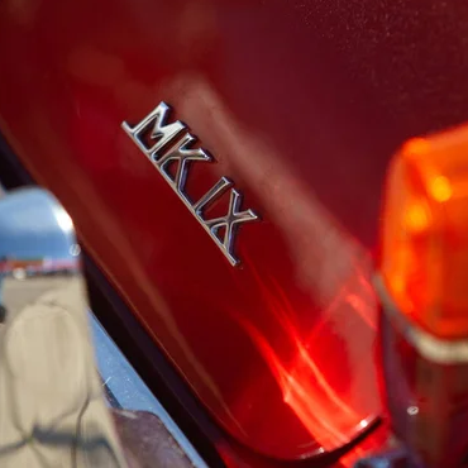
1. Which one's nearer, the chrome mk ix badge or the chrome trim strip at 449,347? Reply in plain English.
Closer: the chrome trim strip
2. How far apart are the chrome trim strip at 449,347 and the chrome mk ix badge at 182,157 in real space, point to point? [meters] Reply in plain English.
They're about 0.221m apart.
